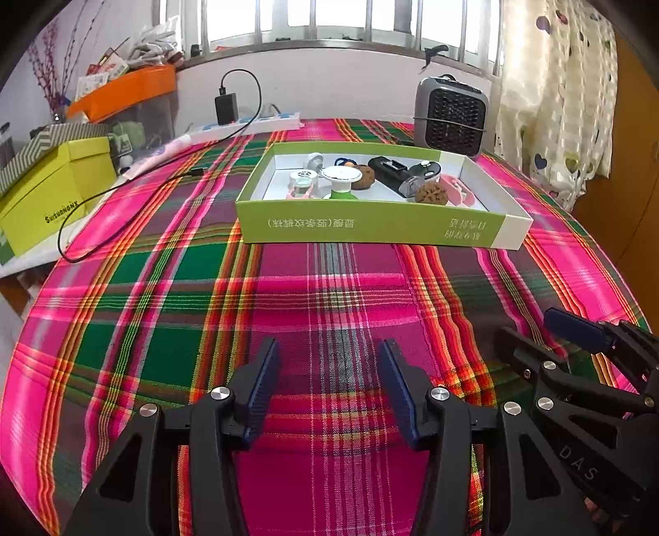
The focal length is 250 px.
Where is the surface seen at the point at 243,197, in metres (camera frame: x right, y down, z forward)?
(-0.063, -0.060, 0.170)

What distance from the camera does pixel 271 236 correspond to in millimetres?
177

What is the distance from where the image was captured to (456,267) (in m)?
0.172

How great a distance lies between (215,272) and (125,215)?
0.199 m

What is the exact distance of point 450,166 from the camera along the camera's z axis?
27.2 cm

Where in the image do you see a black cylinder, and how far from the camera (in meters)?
(389, 173), 0.240 meters

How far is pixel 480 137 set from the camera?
29.5 cm

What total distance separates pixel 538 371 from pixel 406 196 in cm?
19.7

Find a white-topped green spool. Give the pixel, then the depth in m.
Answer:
(342, 182), 0.189 m

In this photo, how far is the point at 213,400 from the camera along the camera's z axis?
69 mm

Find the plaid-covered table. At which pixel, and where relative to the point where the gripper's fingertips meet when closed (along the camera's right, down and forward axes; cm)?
(330, 289), offset (0.1, -2.9, 2.6)

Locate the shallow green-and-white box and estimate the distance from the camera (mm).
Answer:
(371, 227), 173 mm

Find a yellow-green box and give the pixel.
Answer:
(54, 194)

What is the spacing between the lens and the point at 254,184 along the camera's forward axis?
7.79 inches

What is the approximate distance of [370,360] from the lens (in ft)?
0.406

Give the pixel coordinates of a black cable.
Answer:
(124,223)

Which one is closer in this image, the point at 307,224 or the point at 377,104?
the point at 307,224

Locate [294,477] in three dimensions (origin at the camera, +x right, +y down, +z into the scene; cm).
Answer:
(-1.5, 8.3, 8.3)

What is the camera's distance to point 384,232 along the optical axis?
0.578 ft

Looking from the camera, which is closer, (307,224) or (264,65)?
(307,224)

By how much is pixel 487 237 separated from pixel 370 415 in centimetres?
16.4

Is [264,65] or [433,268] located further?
[264,65]

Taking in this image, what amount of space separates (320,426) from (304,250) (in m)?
0.118
